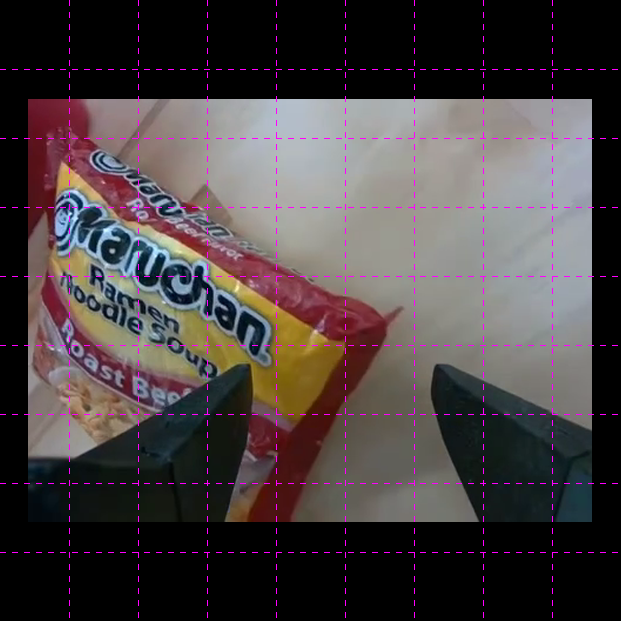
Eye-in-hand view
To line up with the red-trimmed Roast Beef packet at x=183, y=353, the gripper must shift left.
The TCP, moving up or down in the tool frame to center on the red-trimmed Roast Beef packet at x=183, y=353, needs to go 3mm up.
